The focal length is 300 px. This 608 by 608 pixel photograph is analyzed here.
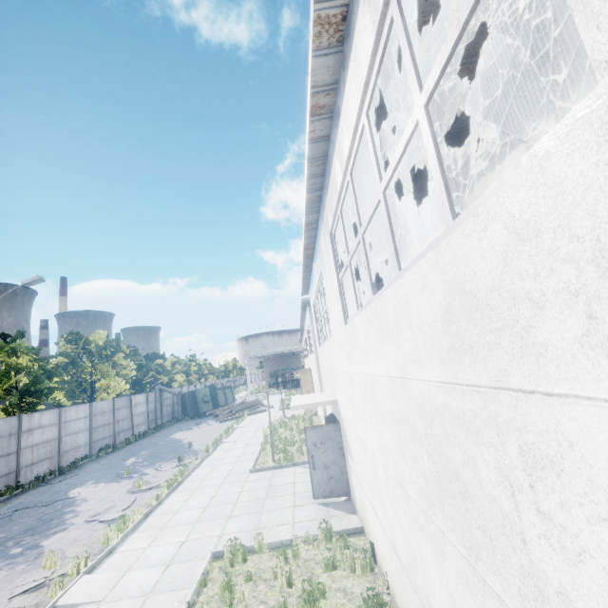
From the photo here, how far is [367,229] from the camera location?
13.6 feet

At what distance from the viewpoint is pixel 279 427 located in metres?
22.2

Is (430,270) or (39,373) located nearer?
(430,270)

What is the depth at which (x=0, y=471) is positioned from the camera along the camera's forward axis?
50.3 feet

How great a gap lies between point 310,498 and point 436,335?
9756 millimetres

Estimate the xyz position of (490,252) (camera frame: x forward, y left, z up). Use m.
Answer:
(1.59, -0.98, 0.27)

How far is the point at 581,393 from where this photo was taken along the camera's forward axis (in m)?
1.18

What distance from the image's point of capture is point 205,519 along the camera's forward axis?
9.48m

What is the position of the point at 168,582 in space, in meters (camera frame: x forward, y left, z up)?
(6.68, 2.98, -6.13)

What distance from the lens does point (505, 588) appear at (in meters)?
1.86

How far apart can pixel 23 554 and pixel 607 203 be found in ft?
47.1

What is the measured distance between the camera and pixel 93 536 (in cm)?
941

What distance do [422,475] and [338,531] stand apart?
523cm

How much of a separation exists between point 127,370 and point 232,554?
90.8ft

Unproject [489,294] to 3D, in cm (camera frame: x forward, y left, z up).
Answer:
(165, -101, 5)

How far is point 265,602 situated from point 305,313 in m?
17.5

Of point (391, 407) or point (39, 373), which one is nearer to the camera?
point (391, 407)

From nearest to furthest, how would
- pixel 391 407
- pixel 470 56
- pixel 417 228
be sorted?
pixel 391 407, pixel 470 56, pixel 417 228

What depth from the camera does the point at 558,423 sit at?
4.30 ft

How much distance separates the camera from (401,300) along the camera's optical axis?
9.71ft

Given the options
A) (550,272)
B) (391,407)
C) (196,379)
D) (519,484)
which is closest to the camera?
(550,272)

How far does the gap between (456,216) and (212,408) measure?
38.2 m

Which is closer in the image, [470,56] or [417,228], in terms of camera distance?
[470,56]
